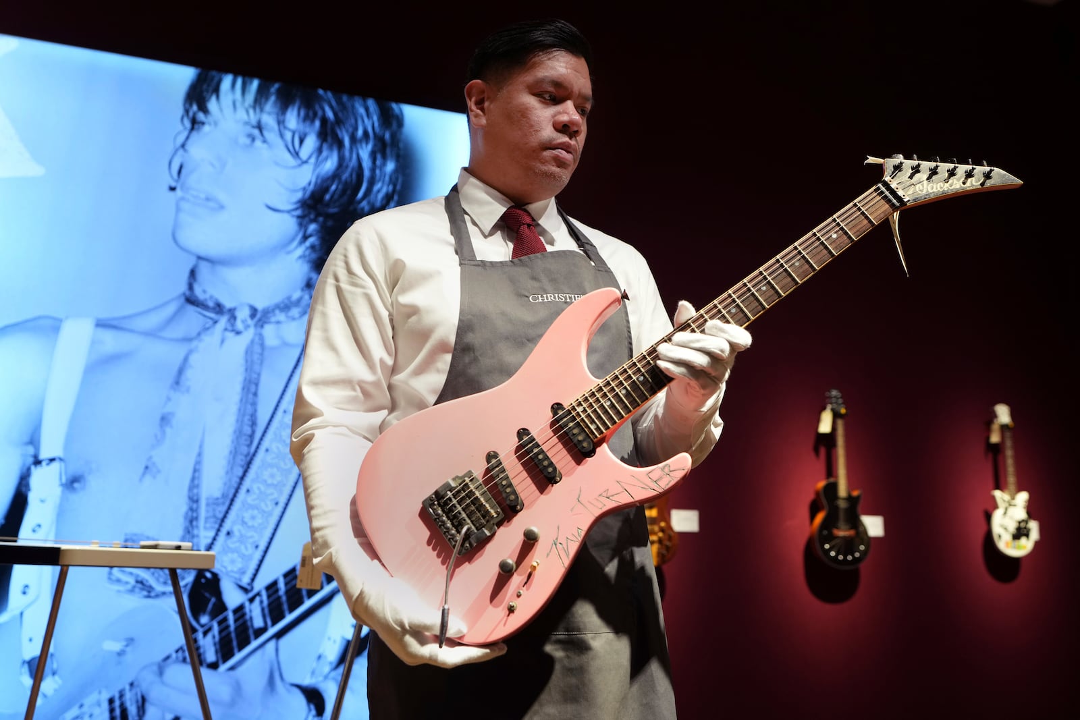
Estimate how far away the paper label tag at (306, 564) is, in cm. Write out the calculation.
Endpoints: (310, 541), (306, 589)
Physical size ≈ 14.4 cm
Apparent size = √((310 − 306)² + (589 − 541)²) = 48 px
Focal length ≈ 830 px
Distance = focal length × physical size ÷ apparent size = 830 × 14.4 ÷ 48 = 249.0 cm
